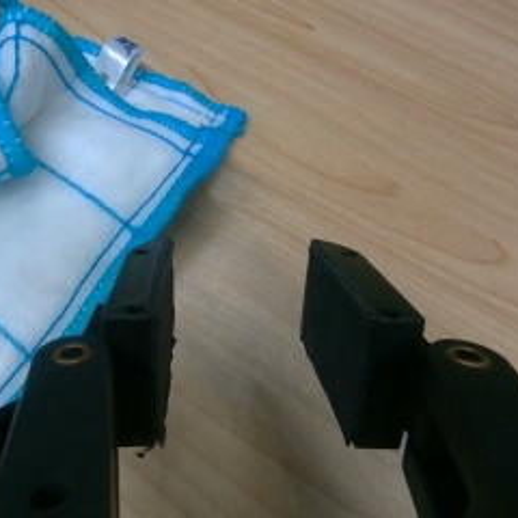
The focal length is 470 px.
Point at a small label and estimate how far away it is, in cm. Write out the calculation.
Location: (119, 52)
Endpoints: (103, 45), (135, 77)
Size in pixels = sqrt((135 - 103)^2 + (77 - 45)^2) = 45 px
True size: about 1.7 cm
Distance from the camera = focal length * true size / size in pixels = 470 * 1.7 / 45 = 17.8 cm
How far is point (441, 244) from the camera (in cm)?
16.0
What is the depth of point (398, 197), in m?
0.169
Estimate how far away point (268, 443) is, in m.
0.128
